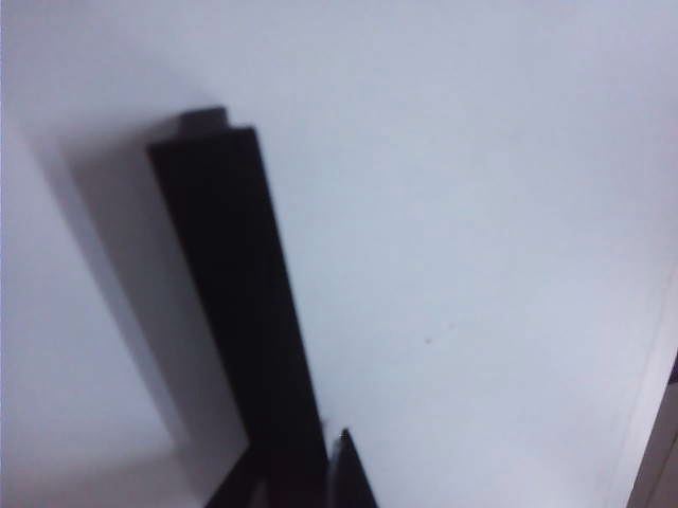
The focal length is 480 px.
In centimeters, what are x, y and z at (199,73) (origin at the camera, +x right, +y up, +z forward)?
(-2.2, 2.7, 7.2)

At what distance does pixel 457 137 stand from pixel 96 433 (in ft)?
0.31

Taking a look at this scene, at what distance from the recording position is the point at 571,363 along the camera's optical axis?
0.427ft

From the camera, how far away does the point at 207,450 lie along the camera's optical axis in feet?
0.37

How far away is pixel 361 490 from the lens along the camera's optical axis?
0.261ft

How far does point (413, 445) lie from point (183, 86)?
10.4cm

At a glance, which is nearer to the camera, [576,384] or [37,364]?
[37,364]

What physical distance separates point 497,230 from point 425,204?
0.02 m

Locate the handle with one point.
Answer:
[228, 287]

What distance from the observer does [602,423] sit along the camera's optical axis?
15.0 cm

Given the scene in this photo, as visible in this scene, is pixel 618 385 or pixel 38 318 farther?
pixel 618 385

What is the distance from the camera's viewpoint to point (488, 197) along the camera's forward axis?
0.10 metres

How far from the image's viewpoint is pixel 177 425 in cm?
10.6

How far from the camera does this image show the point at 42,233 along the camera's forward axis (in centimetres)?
7.7

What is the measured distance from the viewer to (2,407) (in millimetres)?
93

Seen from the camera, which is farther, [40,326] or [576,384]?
[576,384]

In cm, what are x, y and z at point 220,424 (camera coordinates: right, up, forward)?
(-2.9, -3.8, 10.9)

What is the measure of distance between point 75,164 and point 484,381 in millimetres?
103
